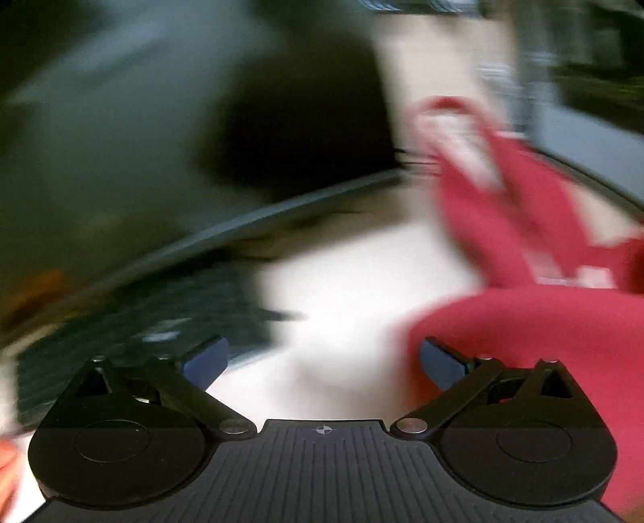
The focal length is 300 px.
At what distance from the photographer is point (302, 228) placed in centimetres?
40.7

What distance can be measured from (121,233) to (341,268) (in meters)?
0.230

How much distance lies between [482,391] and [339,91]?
0.258 meters

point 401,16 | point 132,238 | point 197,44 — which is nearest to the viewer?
point 197,44

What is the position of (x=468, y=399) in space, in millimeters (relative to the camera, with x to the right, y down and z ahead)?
(39, 37, 68)

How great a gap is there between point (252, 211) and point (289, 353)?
5.30 inches

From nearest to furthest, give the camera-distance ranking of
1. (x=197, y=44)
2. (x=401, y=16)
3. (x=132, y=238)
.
(x=197, y=44) → (x=132, y=238) → (x=401, y=16)

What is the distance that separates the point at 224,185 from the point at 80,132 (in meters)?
0.157

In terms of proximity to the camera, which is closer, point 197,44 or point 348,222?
point 197,44

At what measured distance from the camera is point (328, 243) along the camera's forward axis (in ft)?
1.204

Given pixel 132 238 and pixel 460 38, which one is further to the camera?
pixel 460 38

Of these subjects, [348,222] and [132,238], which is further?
[348,222]

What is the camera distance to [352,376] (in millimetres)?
212

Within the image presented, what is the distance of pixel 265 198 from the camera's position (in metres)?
0.277

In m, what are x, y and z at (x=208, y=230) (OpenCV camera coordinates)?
(-0.110, -0.028, 0.275)

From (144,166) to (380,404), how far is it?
0.896 feet

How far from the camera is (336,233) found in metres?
0.381

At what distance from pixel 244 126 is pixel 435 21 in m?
0.393

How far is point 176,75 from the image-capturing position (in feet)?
0.651

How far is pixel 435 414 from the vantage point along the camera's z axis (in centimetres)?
6.4

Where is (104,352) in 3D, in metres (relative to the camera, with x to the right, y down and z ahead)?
(-0.229, 0.097, 0.245)

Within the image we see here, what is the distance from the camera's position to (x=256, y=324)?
0.255 metres

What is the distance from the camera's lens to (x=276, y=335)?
0.851 ft
